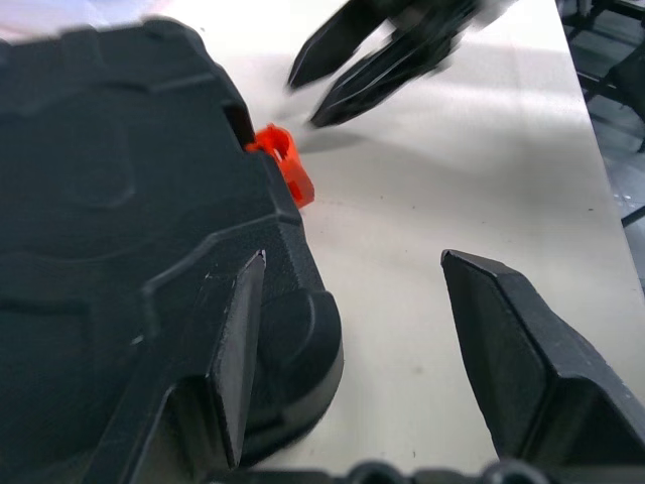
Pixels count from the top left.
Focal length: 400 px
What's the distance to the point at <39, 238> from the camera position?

approx. 13.3cm

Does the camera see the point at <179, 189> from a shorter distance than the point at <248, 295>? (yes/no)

no

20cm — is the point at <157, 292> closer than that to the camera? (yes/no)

yes

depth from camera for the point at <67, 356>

approx. 10.8cm

